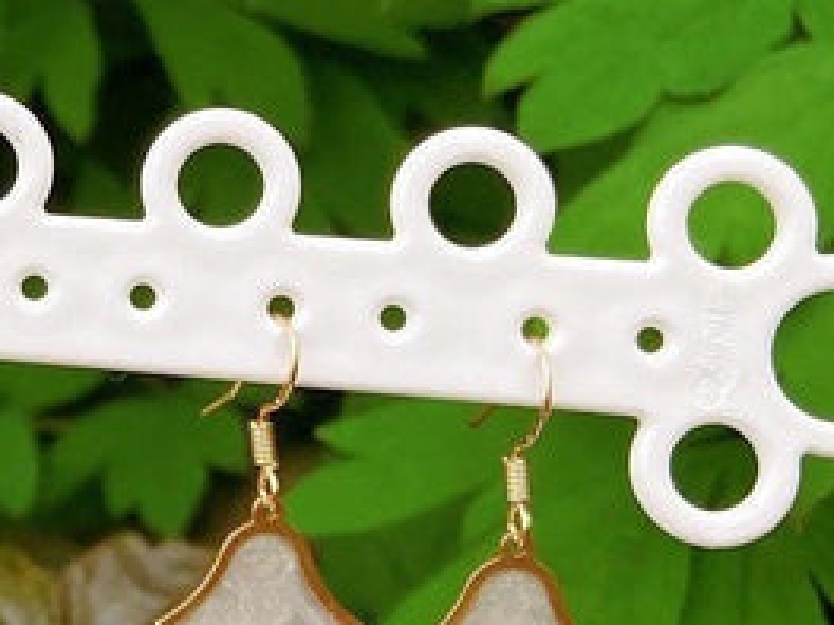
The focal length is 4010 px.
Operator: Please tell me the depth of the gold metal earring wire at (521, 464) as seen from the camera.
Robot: 288 mm
